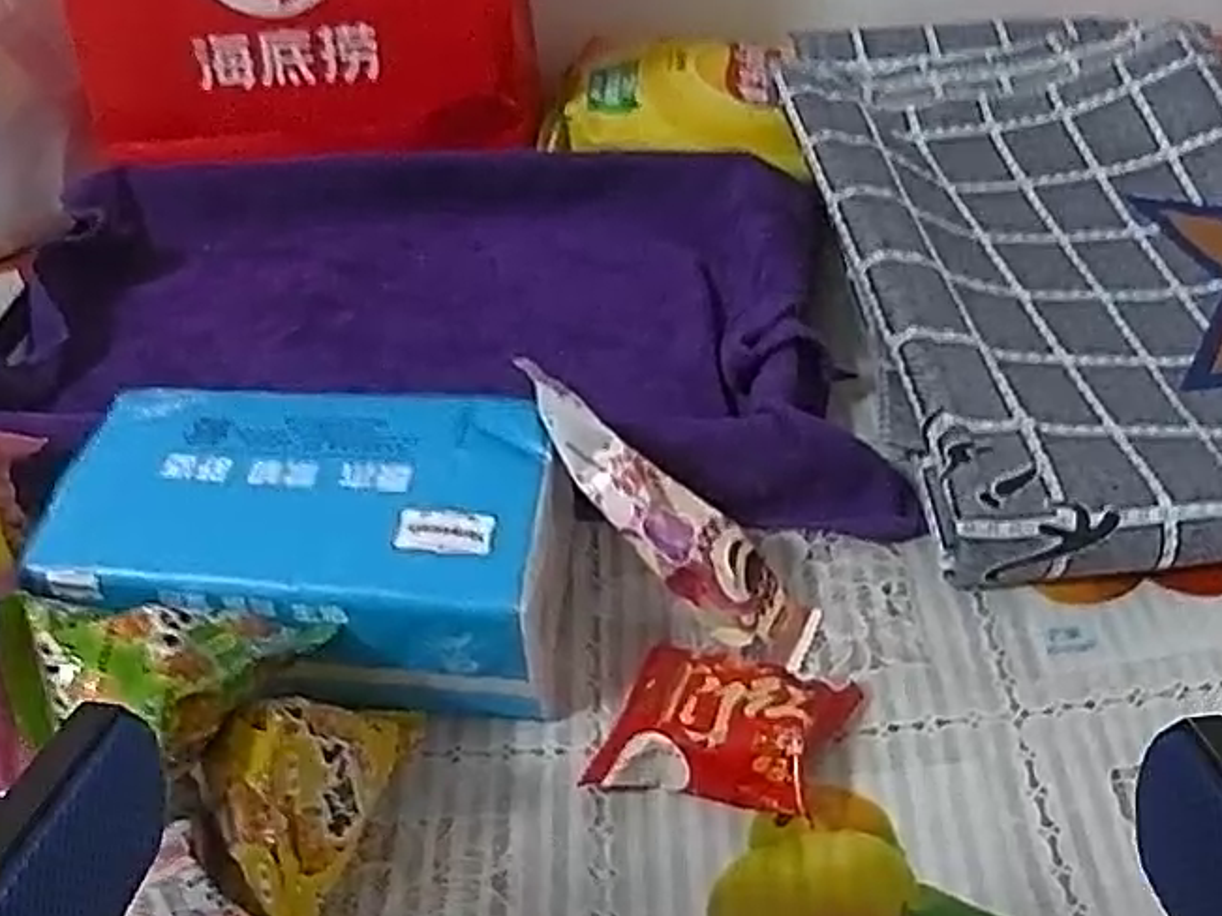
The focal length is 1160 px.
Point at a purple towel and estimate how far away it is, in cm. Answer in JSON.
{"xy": [641, 274], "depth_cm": 50.6}
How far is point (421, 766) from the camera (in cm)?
31.4
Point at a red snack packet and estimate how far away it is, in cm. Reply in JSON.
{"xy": [714, 723], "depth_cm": 29.7}
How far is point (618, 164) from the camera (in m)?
0.535
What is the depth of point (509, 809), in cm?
30.3
